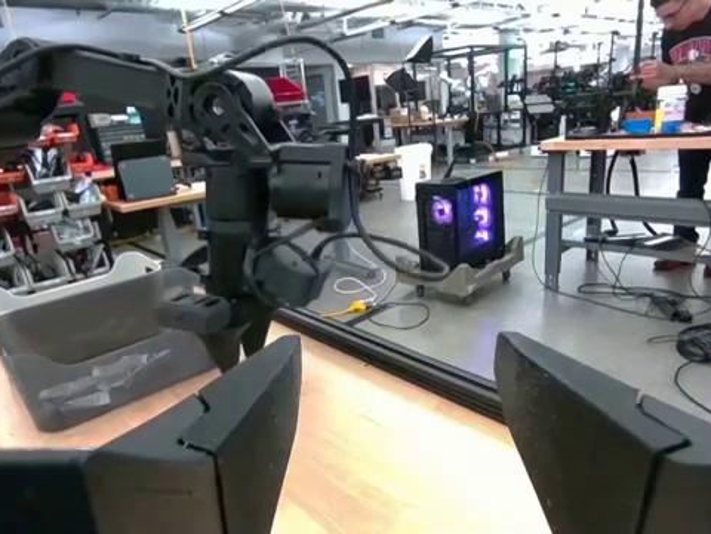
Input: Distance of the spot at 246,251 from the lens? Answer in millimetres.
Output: Approximately 416 millimetres.
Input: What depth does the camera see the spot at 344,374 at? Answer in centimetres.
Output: Approximately 45 centimetres.
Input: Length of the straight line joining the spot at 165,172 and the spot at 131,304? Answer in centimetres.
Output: Approximately 242 centimetres.
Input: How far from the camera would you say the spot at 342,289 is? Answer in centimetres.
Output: Approximately 292 centimetres.
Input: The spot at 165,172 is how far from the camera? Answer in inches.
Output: Approximately 108 inches.
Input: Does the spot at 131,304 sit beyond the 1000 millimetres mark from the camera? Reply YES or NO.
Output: NO.
